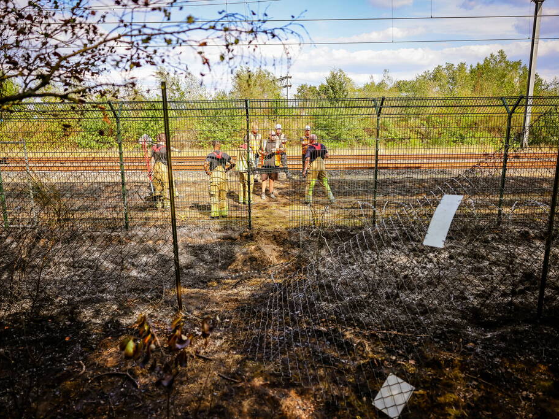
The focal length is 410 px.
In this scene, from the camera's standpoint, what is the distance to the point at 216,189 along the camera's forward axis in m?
9.54

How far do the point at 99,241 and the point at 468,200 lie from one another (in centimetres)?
834

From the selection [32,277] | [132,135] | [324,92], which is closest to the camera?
[32,277]

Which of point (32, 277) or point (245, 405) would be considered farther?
point (32, 277)

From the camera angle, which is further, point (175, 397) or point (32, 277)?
point (32, 277)

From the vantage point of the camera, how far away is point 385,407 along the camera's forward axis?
3.51 meters

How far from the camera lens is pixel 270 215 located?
10341mm

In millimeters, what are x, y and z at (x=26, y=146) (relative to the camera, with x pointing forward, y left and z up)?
(9278, 5761, 1441)

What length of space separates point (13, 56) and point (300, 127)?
7.22 metres

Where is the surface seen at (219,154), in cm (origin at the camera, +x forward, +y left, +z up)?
(947, 137, 126)

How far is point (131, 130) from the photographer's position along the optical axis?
368 inches

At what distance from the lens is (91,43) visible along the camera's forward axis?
2682mm

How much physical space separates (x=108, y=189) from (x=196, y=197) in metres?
4.59

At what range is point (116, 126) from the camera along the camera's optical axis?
8944 mm

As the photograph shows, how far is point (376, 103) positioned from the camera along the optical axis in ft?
28.1

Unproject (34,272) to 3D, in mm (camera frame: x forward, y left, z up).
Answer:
(6666, 4006, -1034)

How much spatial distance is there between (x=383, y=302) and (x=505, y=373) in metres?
1.71

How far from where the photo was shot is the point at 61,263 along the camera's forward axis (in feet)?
23.3

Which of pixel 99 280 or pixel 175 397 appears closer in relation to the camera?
pixel 175 397

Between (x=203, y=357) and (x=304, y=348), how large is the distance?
1047mm

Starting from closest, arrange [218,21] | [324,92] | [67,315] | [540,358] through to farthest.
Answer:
1. [218,21]
2. [540,358]
3. [67,315]
4. [324,92]

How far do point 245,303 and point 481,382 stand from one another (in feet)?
9.40

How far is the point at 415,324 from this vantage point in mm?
4862
